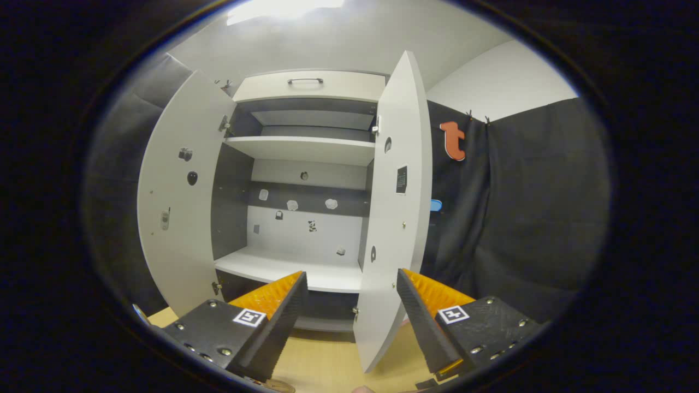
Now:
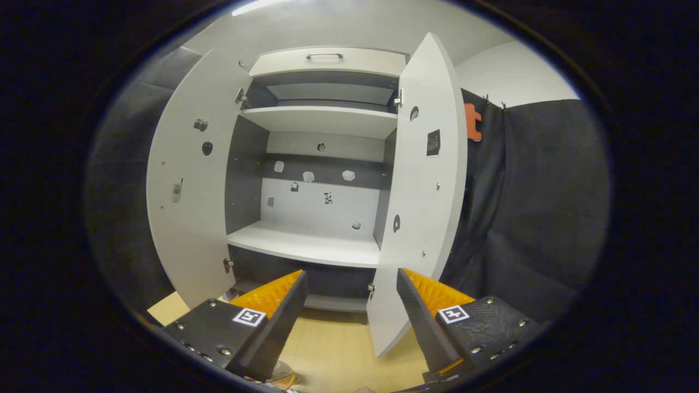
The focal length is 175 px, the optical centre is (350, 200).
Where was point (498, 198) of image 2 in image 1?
[484, 215]
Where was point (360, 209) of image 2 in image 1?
[343, 236]
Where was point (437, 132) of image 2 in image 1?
[404, 168]
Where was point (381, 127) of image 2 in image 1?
[362, 156]
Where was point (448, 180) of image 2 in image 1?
[412, 219]
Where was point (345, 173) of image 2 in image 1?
[328, 202]
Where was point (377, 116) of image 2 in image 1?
[356, 146]
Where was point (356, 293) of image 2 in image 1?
[342, 315]
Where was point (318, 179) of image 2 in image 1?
[301, 207]
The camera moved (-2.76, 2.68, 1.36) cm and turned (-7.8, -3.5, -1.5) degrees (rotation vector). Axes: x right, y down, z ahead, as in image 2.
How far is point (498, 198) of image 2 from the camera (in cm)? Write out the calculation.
In image 1: (484, 215)
Lens distortion: too large to triangulate
Depth by eye ≈ 78.0 cm
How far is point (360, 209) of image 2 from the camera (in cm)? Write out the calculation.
In image 1: (343, 236)
Lens distortion: small
With the camera's turn undone = (343, 236) rotated by (7.8, 3.5, 1.5) degrees = (353, 212)
Disparity in x = 353 - 360 = -7 px, too small to triangulate
Depth by eye ≈ 72.0 cm
